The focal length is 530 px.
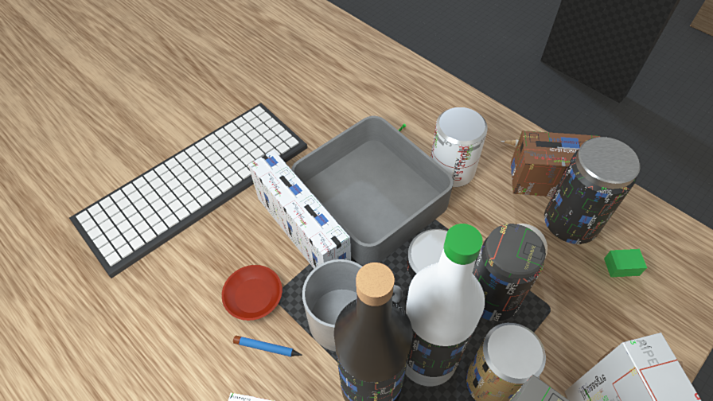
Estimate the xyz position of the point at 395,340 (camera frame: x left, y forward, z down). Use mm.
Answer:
(-35, 476, 126)

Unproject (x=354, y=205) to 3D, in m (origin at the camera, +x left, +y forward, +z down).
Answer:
(0.003, 0.812, 0.008)

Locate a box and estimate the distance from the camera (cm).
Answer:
[298,212], 70.4 cm

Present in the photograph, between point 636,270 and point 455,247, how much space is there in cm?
43.1

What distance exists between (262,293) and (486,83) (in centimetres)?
157.0

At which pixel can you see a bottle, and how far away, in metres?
[445, 308], 0.491 metres

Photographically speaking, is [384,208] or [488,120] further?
[488,120]

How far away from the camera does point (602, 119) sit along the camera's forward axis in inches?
75.93

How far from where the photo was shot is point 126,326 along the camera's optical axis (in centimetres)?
71.2

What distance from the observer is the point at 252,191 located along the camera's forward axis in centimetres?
83.6

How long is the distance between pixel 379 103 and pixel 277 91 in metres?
0.189

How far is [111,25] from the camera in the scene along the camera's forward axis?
1.075m

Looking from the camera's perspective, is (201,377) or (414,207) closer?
(201,377)

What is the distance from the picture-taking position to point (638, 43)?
5.827 ft

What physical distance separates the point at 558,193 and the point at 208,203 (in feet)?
1.685

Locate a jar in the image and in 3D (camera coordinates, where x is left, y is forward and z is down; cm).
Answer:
[591,189], at (-29.8, 66.8, -1.4)

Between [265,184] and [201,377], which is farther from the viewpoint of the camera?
[265,184]

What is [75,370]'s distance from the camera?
2.229ft

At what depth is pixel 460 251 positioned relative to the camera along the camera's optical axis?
427mm

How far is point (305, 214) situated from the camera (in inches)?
27.63

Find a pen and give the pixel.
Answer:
[265, 346]
